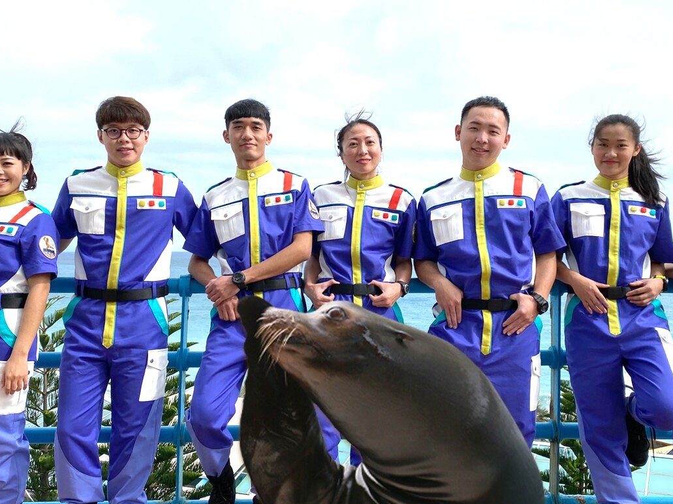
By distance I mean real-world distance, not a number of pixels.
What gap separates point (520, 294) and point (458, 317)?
0.29 meters

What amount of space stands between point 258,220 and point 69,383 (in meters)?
1.09

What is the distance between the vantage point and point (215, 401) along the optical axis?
2.98m

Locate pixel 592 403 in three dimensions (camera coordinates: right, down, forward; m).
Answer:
(1.14, 0.68, 3.07)

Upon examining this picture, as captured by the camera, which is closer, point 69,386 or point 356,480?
point 356,480

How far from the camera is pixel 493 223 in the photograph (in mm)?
3183

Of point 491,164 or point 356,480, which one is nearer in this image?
point 356,480

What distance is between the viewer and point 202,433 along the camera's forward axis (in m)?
2.97

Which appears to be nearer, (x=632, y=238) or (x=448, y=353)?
(x=448, y=353)

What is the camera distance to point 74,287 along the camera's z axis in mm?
3298

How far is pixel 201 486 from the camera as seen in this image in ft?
28.8

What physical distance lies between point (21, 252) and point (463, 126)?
2115mm

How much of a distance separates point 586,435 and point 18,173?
2.88m

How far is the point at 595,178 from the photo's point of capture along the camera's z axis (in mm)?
3347

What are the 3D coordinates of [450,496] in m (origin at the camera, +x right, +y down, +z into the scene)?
(0.18, 0.38, 1.07)

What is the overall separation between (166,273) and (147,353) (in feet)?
1.30

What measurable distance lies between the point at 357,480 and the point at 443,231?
2.13 meters

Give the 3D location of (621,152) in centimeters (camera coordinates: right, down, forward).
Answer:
(136, -48, 327)

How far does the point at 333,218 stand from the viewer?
3.38m

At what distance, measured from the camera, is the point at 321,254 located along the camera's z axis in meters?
3.41

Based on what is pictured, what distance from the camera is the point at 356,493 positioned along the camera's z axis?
1.19 meters
